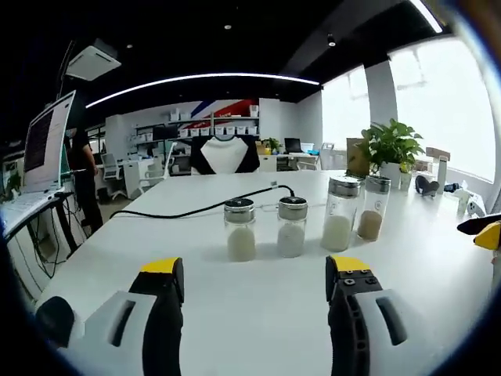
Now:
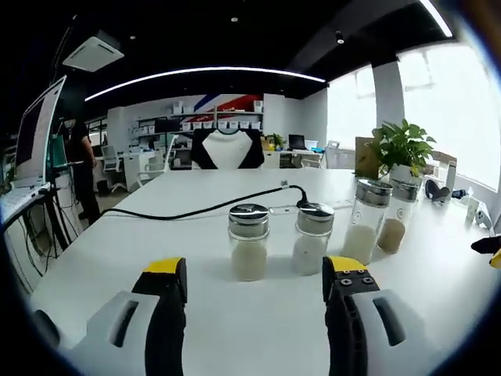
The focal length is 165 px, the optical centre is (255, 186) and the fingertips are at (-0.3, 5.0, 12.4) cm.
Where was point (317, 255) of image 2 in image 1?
[296, 239]
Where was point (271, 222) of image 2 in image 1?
[258, 213]
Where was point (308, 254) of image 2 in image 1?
[289, 238]
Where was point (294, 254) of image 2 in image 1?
[278, 239]
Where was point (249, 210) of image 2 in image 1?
[239, 202]
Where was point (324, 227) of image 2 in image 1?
[299, 214]
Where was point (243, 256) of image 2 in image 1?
[236, 241]
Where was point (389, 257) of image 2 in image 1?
[368, 244]
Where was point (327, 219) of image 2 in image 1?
[302, 208]
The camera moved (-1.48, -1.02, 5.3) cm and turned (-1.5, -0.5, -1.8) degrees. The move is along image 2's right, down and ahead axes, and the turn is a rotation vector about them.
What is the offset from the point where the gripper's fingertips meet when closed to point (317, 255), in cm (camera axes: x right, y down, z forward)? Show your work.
Match in image 1: (296, 239)
Lens distortion: too large to triangulate
Depth by eye ~ 18.2 cm
Right of the camera ~ 7.7 cm
Down from the camera ~ 8.6 cm
Offset = (right, down, depth) - fingertips = (7.7, 8.6, 18.2) - (-0.3, 5.0, 12.4) = (8.0, 3.6, 5.8) cm
If I closed now, would that point be between the fingertips? no
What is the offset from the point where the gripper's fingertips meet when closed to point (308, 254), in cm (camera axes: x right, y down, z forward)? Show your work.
Match in image 1: (289, 238)
Lens distortion: too large to triangulate
Depth by eye ~ 18.1 cm
Right of the camera ~ 6.4 cm
Down from the camera ~ 8.2 cm
Offset = (right, down, depth) - fingertips = (6.4, 8.2, 18.1) - (-0.3, 5.0, 12.4) = (6.7, 3.2, 5.7) cm
If I closed now, would that point be between the fingertips? no
